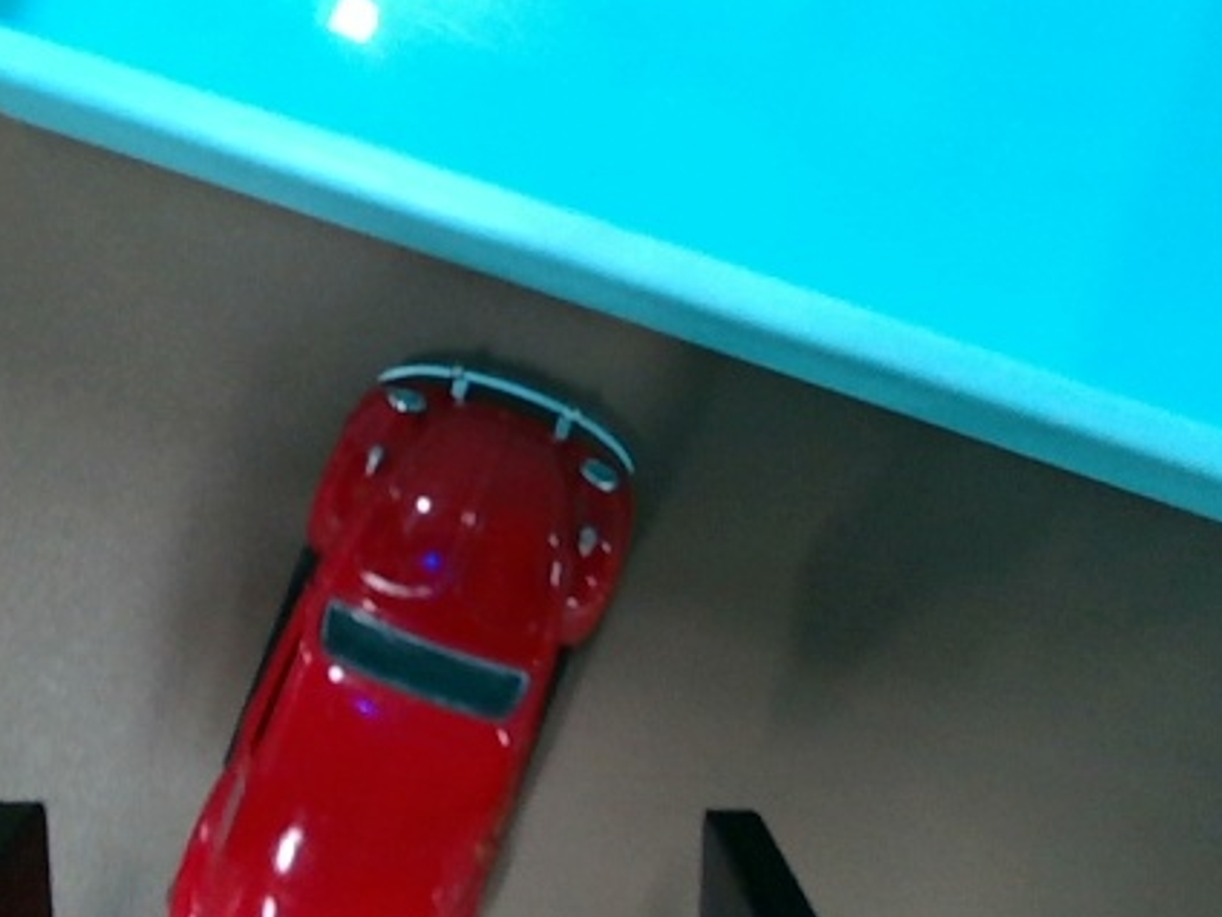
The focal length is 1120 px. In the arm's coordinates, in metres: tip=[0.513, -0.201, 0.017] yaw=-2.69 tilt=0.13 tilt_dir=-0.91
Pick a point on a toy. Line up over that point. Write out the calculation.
Toy: pixel (410, 785)
Going straight down, the gripper lands at: (385, 834)
Offset right in the picture ≈ 0.004 m
Offset up in the picture ≈ 0.009 m
Picture right, in the arm's axes = (cos(yaw), sin(yaw)) = (cos(-2.69), sin(-2.69)) = (-0.900, -0.436)
Picture up, in the arm's axes = (-sin(yaw), cos(yaw)) = (0.436, -0.900)
Move = offset right · picture right + offset up · picture up = 0.004 · (-0.900, -0.436) + 0.009 · (0.436, -0.900) = (0.000, -0.010) m
Goal = tip + move = (0.513, -0.201) + (0.000, -0.010) = (0.513, -0.211) m
Distance to move = √(0.000² + (-0.010)²) = 0.010 m
Already lined up (within 0.02 m)? 0.010 < 0.02, so yes
